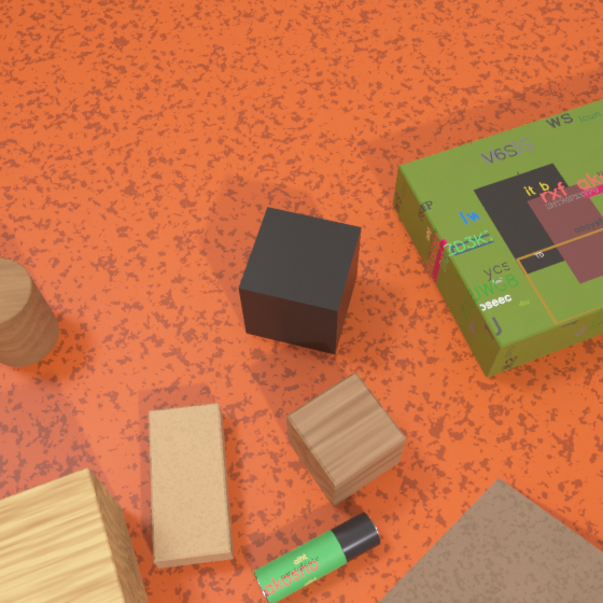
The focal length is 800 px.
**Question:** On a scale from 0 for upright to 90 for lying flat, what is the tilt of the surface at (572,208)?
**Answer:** 90°

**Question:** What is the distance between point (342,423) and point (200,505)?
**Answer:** 6.6 centimeters

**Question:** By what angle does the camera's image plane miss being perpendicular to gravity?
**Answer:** 29°

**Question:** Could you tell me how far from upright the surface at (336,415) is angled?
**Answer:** 90°

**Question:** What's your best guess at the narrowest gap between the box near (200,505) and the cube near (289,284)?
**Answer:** 4.1 centimeters

